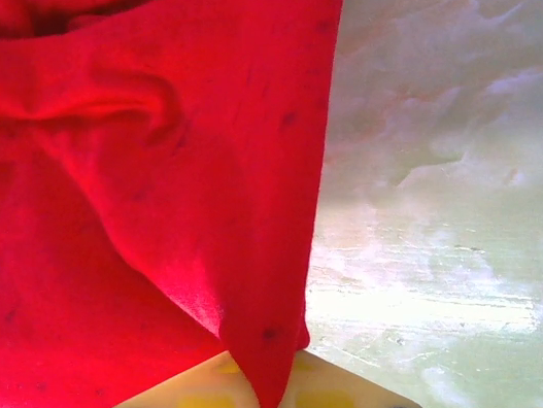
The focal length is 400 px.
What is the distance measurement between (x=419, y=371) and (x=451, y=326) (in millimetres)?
29

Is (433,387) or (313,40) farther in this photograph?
(433,387)

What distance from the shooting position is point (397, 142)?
0.171 m

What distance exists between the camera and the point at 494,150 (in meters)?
0.159

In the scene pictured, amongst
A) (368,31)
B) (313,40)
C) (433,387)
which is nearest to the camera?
(313,40)

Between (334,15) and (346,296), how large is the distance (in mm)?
123

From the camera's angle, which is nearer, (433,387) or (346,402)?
(346,402)

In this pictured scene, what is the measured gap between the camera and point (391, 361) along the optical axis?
0.194 meters

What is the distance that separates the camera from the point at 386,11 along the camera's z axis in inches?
6.38

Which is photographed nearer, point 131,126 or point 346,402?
point 346,402

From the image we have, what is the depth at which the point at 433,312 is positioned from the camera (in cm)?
18.2

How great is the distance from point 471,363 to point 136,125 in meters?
0.190

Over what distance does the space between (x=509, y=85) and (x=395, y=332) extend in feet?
0.380

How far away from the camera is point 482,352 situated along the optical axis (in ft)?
0.583

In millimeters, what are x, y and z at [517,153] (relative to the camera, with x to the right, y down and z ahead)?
(95, -20, 157)

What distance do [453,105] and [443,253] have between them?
0.204 ft

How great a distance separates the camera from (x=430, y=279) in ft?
0.587

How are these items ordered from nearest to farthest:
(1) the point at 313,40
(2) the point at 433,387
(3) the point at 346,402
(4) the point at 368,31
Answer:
1. (3) the point at 346,402
2. (1) the point at 313,40
3. (4) the point at 368,31
4. (2) the point at 433,387

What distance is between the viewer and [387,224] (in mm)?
180

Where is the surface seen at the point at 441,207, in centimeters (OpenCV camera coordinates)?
(7.1, 0.2, 17.1)

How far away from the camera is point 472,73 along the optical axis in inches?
6.16

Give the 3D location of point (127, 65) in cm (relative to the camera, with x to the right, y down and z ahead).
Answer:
(-6.7, -6.4, 18.4)

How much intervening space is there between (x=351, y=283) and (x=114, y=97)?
0.145 m
